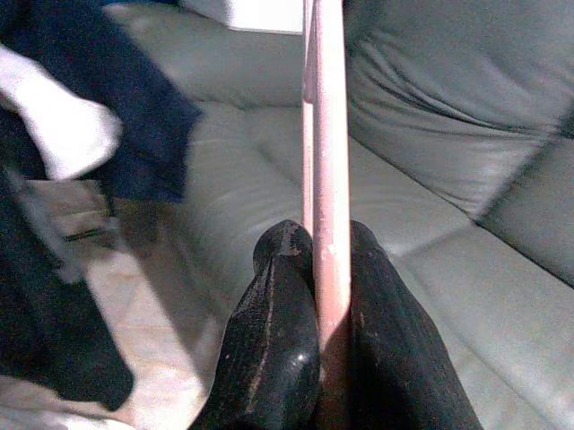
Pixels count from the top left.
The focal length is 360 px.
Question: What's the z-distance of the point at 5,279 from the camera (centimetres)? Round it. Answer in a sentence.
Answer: It's about 38 centimetres away.

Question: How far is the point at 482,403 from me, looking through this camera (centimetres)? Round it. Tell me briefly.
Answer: Close to 41 centimetres.

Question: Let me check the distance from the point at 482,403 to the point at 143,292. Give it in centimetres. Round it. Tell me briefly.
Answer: About 75 centimetres.

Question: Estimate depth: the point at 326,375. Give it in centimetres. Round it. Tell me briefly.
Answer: About 6 centimetres.

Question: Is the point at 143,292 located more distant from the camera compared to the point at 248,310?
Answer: yes

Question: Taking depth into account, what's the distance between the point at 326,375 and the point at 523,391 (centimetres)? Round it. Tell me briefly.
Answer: Around 50 centimetres.

